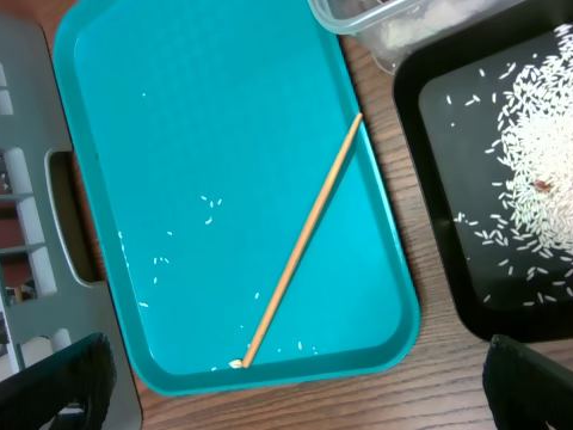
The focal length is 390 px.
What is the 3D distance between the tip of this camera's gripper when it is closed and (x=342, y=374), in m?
0.223

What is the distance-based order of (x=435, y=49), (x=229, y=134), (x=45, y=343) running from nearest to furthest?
(x=435, y=49) → (x=229, y=134) → (x=45, y=343)

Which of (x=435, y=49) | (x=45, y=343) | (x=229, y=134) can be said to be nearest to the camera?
(x=435, y=49)

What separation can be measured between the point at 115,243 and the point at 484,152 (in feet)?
1.184

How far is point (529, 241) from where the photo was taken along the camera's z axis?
0.247m

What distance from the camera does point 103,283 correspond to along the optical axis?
1.424 ft

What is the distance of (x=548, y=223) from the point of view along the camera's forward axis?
24.1 centimetres

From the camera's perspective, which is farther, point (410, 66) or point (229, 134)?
point (229, 134)

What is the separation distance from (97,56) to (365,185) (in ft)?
1.061

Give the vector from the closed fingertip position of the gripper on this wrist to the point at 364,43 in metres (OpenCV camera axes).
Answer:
(0.045, -0.138, 0.137)

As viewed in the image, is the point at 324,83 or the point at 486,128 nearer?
the point at 486,128

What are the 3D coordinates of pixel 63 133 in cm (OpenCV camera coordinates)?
(-25.1, -9.3, 44.3)

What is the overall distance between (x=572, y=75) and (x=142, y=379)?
441 mm

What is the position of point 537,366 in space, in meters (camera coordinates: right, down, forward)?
(0.049, 0.029, 0.074)

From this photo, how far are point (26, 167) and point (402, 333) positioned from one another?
0.393 metres

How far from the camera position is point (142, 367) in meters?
0.402

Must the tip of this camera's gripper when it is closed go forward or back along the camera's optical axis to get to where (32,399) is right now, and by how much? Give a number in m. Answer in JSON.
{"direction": "back", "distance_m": 0.026}

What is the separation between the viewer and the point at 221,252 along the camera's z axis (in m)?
0.358

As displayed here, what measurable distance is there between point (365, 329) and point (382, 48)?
0.205 metres

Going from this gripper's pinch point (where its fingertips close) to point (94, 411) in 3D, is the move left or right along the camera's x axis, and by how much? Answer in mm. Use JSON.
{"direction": "left", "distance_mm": 46}

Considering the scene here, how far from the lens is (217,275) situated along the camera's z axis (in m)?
0.362

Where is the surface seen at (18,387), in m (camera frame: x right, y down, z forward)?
(-0.046, 0.029, 0.067)

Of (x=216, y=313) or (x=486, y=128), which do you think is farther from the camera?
(x=216, y=313)

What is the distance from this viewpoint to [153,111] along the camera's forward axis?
0.384 metres

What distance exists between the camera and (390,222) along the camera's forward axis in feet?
0.898

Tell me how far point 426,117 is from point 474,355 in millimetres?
171

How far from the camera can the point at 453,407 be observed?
279 mm
